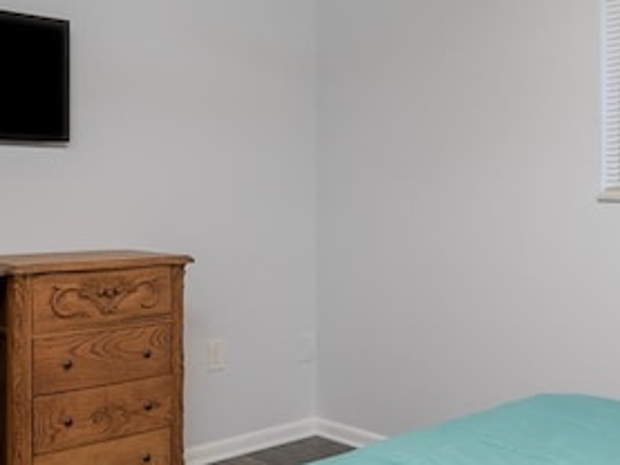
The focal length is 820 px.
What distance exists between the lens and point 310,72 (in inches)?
155

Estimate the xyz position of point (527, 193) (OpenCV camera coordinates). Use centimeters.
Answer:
(82, -15, 306)

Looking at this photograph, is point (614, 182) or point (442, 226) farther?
point (442, 226)

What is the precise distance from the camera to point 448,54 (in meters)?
3.35

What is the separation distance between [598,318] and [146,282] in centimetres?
158

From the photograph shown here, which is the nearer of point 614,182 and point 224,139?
point 614,182

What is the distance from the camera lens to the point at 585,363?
114 inches

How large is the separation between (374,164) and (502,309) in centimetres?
91

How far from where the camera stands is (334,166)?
388 cm

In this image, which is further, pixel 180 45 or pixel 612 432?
pixel 180 45

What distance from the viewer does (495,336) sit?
10.5 ft

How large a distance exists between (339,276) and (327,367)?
45 centimetres

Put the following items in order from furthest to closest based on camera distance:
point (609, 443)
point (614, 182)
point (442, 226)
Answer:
1. point (442, 226)
2. point (614, 182)
3. point (609, 443)

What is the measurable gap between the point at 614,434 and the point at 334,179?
2.26 m

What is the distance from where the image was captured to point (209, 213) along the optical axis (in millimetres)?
3596

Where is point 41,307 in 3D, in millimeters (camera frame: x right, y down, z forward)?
(-828, 232, 2605)

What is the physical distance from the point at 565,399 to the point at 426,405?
1.40 meters

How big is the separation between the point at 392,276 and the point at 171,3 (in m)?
1.49

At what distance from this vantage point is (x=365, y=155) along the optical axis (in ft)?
12.2

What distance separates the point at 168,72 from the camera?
3460mm

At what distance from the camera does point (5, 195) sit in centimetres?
301

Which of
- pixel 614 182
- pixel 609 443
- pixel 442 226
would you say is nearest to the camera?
pixel 609 443

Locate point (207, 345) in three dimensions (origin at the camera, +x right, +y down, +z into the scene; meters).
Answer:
(-0.44, 0.49, 3.60)
